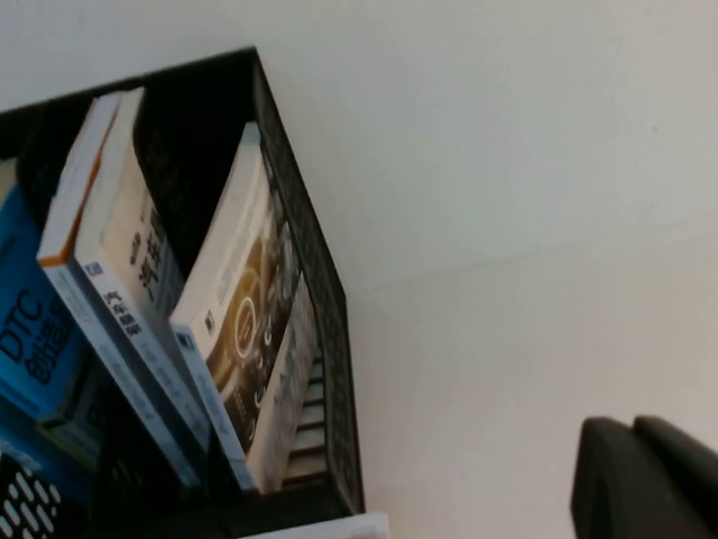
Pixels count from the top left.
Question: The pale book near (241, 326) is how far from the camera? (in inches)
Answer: Roughly 16.2 inches.

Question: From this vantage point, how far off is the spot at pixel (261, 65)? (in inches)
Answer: Roughly 20.5 inches.

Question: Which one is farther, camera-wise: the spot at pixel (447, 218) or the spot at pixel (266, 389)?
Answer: The spot at pixel (447, 218).

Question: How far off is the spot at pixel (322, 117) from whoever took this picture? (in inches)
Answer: Roughly 21.7 inches.

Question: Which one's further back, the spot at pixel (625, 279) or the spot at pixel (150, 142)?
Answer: The spot at pixel (625, 279).

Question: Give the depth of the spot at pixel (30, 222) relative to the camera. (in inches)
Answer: Roughly 19.5 inches.

